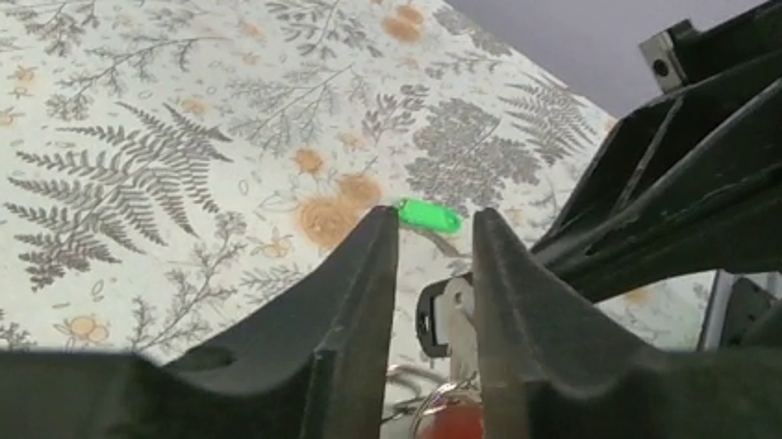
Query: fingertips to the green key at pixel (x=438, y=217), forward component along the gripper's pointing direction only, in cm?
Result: Something like 17.9 cm.
